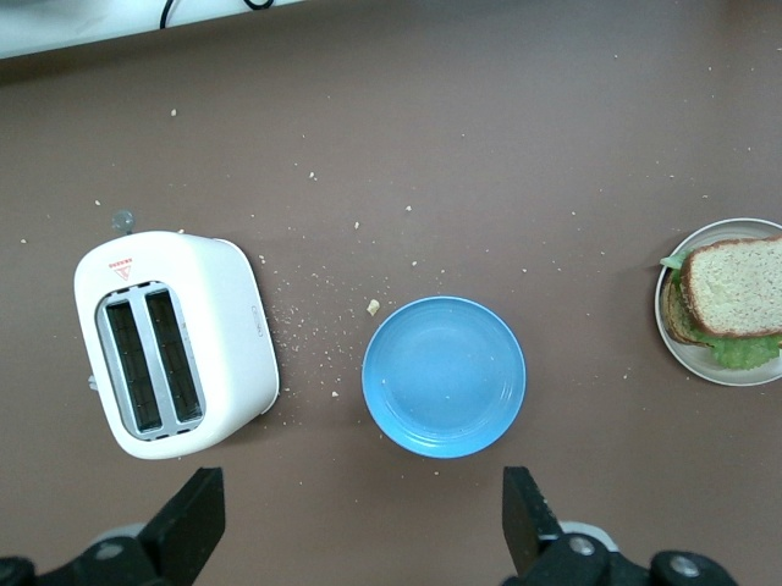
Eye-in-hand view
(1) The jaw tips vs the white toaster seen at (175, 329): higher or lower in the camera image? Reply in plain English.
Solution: The jaw tips are lower in the camera image.
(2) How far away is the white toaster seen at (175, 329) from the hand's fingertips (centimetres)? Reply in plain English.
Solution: Distance is 36.5 centimeters.
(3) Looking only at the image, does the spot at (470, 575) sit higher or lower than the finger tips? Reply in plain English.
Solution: The spot at (470, 575) is lower in the image.
